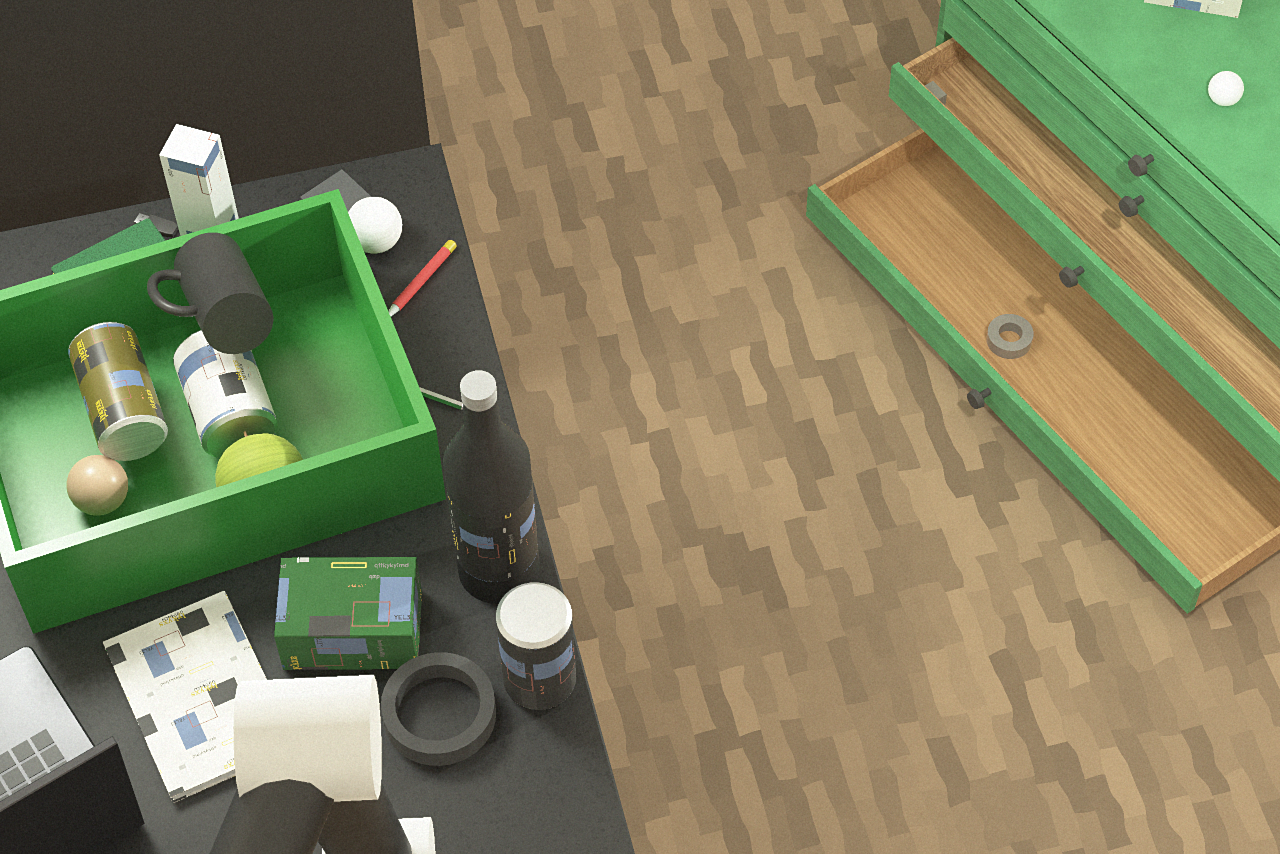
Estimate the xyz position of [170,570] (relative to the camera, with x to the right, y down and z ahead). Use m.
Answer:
(-0.431, 0.132, 2.372)

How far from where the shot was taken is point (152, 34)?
2.732 metres

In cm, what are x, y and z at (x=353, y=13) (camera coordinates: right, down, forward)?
(-30.8, -44.5, 278.1)

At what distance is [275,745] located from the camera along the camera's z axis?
1637 mm

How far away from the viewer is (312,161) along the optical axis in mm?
2961

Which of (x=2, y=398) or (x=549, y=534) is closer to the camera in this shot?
(x=2, y=398)

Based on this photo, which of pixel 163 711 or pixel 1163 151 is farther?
pixel 1163 151

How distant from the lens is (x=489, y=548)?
230.0 centimetres

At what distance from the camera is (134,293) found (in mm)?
2497

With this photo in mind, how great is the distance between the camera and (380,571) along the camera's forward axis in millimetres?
2331

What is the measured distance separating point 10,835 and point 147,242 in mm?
704

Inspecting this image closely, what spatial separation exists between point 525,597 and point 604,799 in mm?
194

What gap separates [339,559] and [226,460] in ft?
0.485

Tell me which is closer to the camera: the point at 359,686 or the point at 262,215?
the point at 359,686

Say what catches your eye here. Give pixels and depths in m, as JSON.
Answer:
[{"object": "book", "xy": [187, 689], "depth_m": 2.324}]

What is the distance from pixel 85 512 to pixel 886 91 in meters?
1.698

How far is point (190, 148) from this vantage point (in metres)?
2.451

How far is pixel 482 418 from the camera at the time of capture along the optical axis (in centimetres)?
216.9
